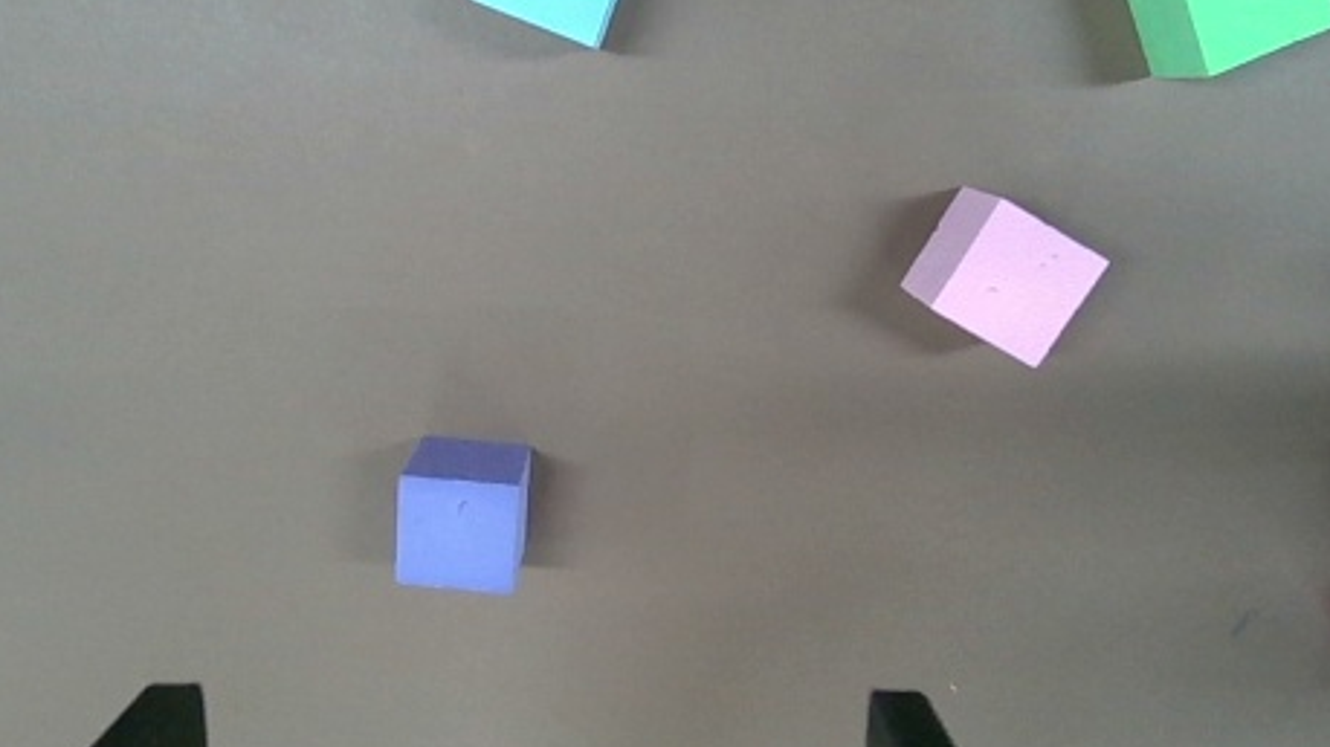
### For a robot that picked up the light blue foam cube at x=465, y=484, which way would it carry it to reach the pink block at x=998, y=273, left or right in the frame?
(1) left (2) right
(2) right

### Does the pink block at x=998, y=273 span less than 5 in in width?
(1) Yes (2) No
(1) Yes

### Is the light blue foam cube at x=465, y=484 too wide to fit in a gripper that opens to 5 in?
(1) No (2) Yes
(1) No

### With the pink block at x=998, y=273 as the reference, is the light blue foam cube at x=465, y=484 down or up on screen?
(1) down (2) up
(1) down

